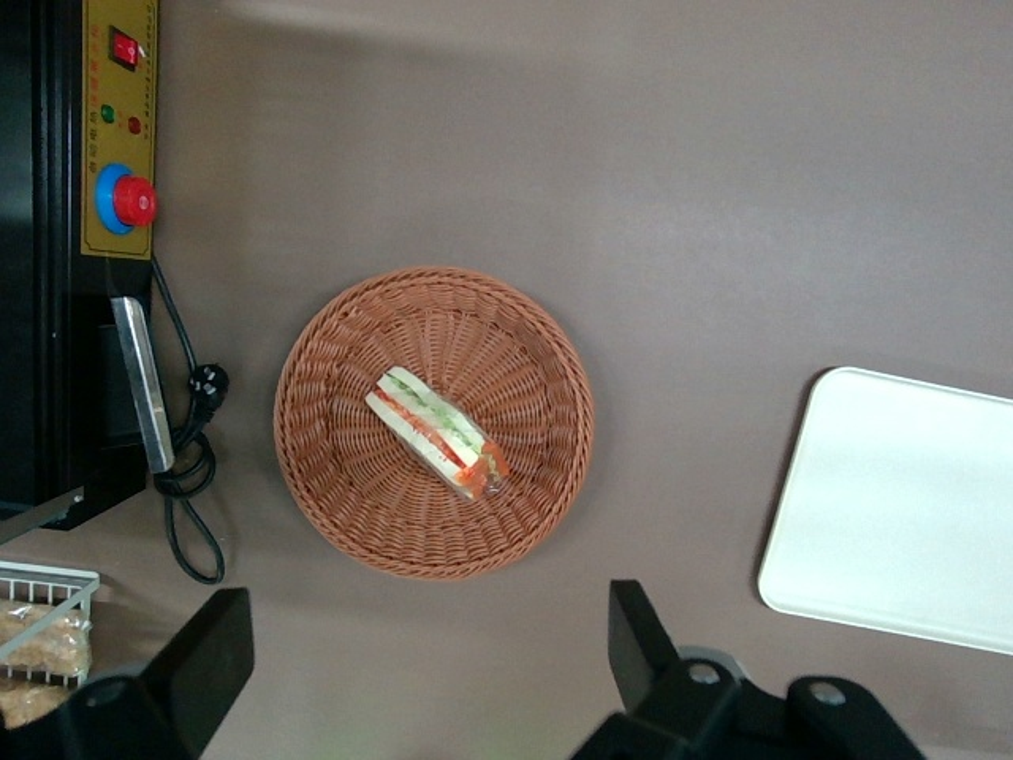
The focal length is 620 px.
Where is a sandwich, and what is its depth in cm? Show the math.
Location: (436, 433)
Endpoints: (416, 455), (458, 410)
Span in the image = √((458 - 416)² + (455 - 410)²) = 62 px
Actual span ≈ 5.2 cm
Distance from the camera = focal length · actual span / span in the image = 620 · 5.2 / 62 = 52.0 cm
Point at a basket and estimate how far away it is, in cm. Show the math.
Location: (334, 507)
Endpoints: (274, 423), (594, 423)
Span in the image = 594 - 274 = 320 px
Actual span ≈ 29.5 cm
Distance from the camera = focal length · actual span / span in the image = 620 · 29.5 / 320 = 57.2 cm
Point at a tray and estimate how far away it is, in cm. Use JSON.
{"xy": [902, 507], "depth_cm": 62.9}
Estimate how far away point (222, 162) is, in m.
0.580
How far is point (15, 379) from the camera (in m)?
0.463
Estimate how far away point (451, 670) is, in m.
0.663
